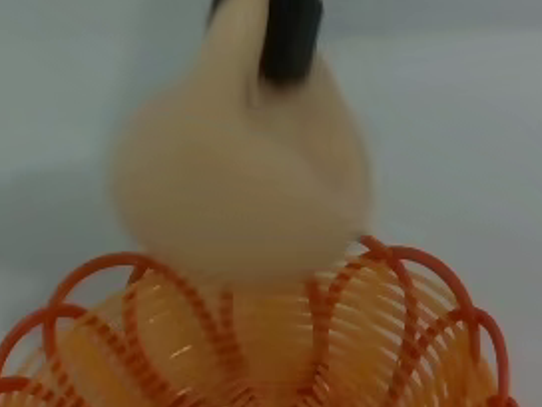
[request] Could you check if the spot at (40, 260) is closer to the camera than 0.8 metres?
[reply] yep
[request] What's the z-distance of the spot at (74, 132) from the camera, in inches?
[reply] 19.1 inches
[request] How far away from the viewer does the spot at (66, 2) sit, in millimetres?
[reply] 571 millimetres
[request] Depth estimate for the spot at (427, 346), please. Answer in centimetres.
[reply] 33.8 centimetres
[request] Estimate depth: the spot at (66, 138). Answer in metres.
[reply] 0.481 metres
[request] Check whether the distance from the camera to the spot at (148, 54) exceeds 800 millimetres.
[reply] nope
